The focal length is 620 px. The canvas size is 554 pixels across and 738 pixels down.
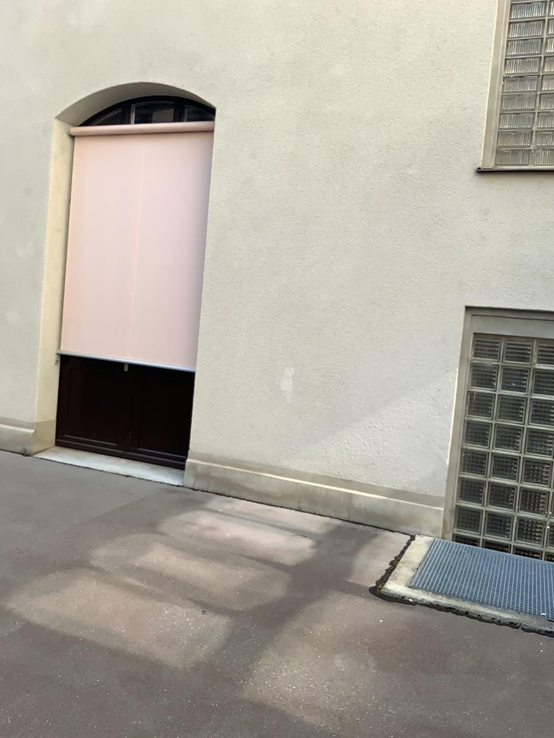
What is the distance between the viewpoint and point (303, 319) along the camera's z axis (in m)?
4.82

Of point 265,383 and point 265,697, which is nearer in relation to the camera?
point 265,697

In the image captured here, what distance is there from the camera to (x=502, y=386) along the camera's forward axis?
172 inches

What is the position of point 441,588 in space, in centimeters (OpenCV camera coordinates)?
(92, 125, 350)

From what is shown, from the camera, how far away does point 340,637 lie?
2.89 metres

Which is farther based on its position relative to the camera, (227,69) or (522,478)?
(227,69)

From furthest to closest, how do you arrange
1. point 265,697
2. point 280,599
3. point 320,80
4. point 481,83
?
point 320,80, point 481,83, point 280,599, point 265,697

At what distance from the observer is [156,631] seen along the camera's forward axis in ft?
9.19

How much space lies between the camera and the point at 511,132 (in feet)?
14.0

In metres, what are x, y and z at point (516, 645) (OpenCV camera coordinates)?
(1.13, 1.32, 2.93)

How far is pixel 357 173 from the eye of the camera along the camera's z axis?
462cm

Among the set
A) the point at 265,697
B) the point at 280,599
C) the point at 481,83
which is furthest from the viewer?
the point at 481,83

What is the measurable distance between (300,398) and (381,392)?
0.64m

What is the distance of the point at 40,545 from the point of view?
12.1 ft

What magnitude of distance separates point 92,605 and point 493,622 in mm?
2001

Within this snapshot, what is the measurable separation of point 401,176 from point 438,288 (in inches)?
34.2

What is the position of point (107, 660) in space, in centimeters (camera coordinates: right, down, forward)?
(-70, 120, 254)

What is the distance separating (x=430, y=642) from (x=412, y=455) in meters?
1.76

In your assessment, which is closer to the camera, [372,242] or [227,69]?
[372,242]

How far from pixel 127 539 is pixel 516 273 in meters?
3.11

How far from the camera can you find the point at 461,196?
4355 mm

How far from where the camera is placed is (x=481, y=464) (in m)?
4.43

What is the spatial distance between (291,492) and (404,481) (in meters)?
0.89
